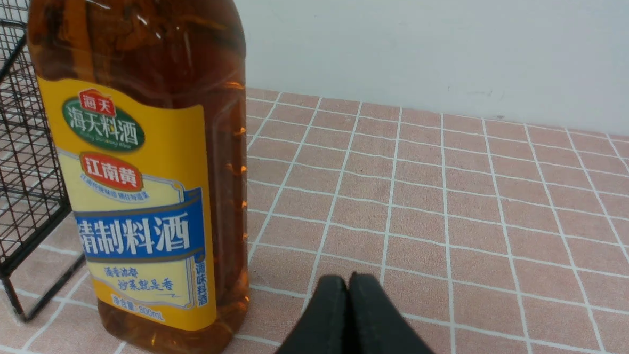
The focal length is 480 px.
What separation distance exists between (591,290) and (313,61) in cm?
38.2

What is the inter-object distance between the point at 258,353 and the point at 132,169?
14.7 centimetres

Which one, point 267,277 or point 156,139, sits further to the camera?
point 267,277

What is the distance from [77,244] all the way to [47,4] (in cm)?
23.0

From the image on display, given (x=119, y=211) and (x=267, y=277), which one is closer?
(x=119, y=211)

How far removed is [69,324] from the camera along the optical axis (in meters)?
0.311

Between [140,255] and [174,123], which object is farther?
[140,255]

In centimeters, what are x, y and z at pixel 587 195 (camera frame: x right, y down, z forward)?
(26.4, 1.8, 46.0)

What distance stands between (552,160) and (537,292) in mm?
213

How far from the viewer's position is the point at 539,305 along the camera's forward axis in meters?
0.340

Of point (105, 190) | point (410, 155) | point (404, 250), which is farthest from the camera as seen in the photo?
point (410, 155)

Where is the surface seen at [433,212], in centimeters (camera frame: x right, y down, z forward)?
(10.6, 3.1, 42.6)

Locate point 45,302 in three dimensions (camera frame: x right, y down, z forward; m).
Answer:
(-0.177, 0.083, 0.326)

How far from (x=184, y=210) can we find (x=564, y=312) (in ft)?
0.893

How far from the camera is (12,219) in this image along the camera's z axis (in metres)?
0.379

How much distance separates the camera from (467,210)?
1.411 ft

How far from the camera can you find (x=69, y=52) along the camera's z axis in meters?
0.193

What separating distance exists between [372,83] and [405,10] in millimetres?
93

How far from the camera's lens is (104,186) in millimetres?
227

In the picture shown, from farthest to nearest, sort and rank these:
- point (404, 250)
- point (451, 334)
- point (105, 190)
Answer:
point (404, 250) → point (451, 334) → point (105, 190)

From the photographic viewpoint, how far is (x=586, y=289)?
354 millimetres

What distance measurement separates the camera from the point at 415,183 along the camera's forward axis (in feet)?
1.510

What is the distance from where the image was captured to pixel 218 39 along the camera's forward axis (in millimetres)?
202
